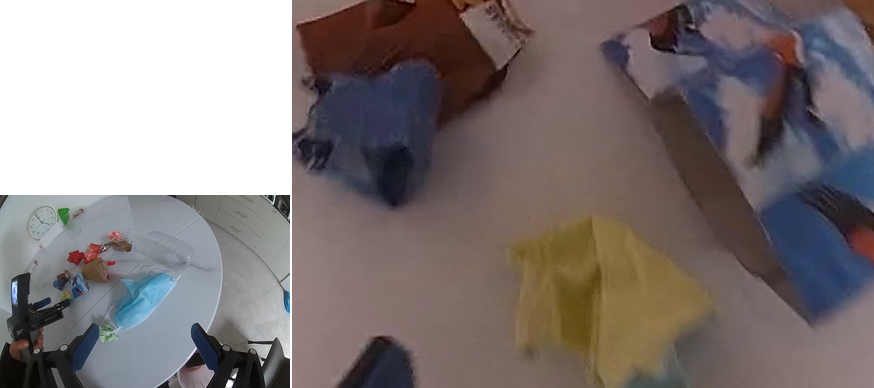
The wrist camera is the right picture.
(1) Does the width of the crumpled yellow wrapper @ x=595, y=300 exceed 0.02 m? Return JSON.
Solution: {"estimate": true}
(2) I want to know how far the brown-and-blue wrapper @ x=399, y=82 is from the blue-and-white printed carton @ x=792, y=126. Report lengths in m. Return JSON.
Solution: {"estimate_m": 0.092}
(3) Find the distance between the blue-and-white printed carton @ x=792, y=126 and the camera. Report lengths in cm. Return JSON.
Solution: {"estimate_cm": 14.9}
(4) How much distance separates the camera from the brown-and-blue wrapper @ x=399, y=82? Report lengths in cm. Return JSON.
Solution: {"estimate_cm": 15.0}
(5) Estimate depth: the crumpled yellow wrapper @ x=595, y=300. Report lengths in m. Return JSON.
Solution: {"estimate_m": 0.155}
